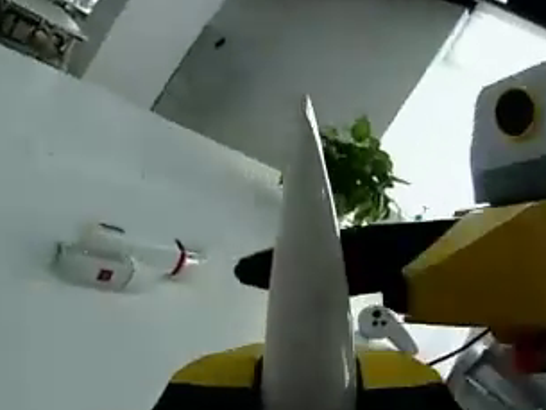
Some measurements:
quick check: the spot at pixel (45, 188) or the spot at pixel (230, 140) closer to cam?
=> The spot at pixel (45, 188)
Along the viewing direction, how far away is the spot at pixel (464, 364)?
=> 1.34 m
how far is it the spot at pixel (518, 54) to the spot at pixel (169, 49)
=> 2.67 m
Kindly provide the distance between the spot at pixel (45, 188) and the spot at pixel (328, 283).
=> 0.46 m
